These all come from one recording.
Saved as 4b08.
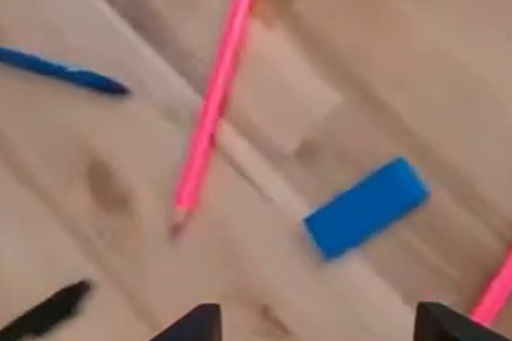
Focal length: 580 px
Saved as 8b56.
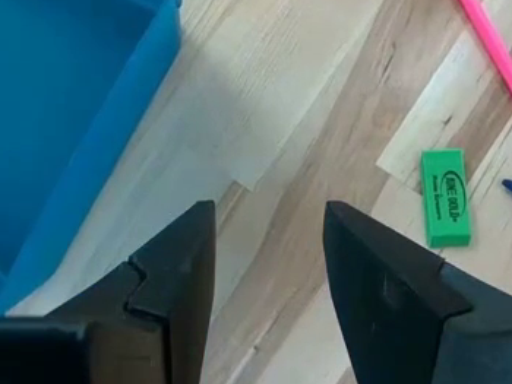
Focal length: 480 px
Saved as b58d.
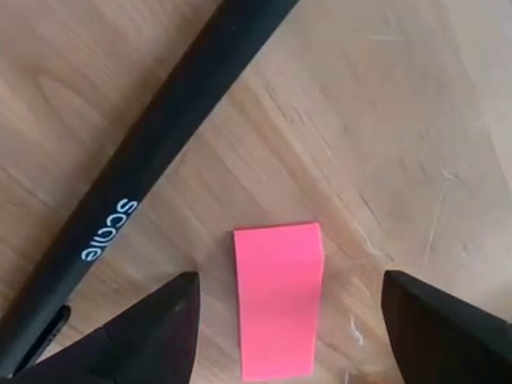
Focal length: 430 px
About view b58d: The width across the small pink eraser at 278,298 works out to 0.02 meters.
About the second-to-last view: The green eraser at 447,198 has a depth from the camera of 0.23 meters.
